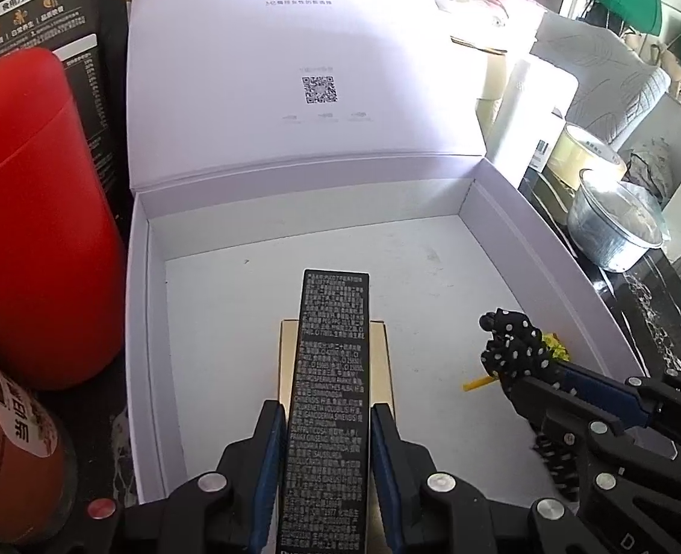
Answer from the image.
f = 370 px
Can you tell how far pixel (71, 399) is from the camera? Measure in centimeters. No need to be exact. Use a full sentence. Seen from the camera, pixel (71, 399) lies at a depth of 15 cm.
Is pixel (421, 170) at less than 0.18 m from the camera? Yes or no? No.
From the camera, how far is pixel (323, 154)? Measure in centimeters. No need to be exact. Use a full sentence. The estimated depth of pixel (323, 154) from the camera is 20 cm.
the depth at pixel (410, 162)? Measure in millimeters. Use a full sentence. The range from the camera to pixel (410, 162) is 219 mm.
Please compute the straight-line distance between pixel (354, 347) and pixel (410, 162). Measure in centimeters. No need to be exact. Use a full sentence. Taking depth into account, pixel (354, 347) and pixel (410, 162) are 14 cm apart.
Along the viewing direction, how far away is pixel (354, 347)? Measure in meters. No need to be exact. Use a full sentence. The z-distance from the camera to pixel (354, 347) is 0.12 m.
